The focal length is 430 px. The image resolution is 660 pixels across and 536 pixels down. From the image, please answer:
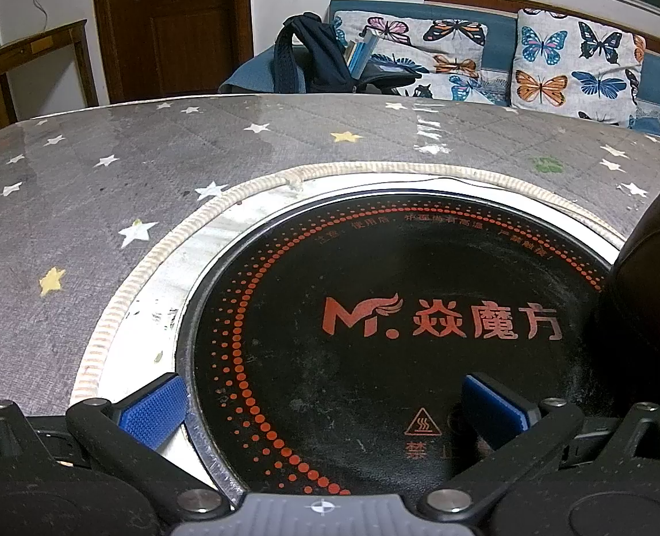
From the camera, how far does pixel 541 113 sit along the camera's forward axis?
0.42 metres

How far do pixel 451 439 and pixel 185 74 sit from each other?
2391 mm

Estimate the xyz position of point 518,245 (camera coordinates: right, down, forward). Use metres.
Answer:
(0.108, -0.013, 0.228)

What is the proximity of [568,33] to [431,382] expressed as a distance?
179.0cm

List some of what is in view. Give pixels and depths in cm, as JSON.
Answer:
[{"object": "desk", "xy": [35, 238], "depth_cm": 23.4}, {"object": "round black cooktop", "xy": [380, 319], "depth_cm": 18.5}]

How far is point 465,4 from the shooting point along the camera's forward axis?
1.65 metres

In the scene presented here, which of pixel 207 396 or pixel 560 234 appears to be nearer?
pixel 207 396

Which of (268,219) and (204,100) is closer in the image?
(268,219)

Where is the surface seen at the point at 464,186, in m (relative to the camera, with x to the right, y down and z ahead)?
(0.092, -0.055, 0.279)

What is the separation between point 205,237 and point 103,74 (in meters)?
2.25

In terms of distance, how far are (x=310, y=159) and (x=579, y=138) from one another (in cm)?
27.7

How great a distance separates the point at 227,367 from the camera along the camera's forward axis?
6.43 inches

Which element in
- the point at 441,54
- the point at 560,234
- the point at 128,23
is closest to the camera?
the point at 560,234

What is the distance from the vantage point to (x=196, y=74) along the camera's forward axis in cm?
207.3

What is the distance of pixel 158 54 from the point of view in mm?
2025

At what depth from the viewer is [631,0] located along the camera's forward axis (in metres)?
1.72

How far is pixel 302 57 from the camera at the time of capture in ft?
3.52

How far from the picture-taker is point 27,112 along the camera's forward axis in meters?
1.99
